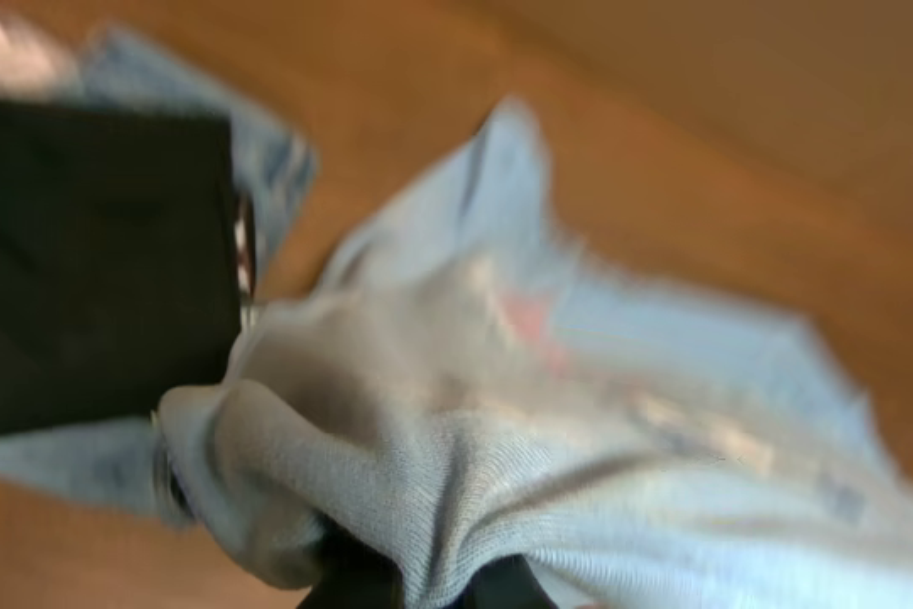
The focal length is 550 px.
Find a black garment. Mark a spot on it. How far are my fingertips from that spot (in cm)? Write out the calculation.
Where the fingertips would meet: pixel (427, 500), depth ~ 9.5 cm
Black garment: pixel (61, 273), depth ~ 33.1 cm
Ahead = object depth - fingertip depth = 33.1 - 9.5 = 23.6 cm
Right of the fingertips ~ -22.5 cm
Down from the fingertips ~ -5.4 cm
Total distance = sqrt(ahead**2 + right**2 + down**2) = sqrt(23.6**2 + (-22.5)**2 + (-5.4)**2) = 33.1 cm
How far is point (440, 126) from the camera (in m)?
0.549
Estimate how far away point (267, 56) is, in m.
0.521
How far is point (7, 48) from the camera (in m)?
0.446
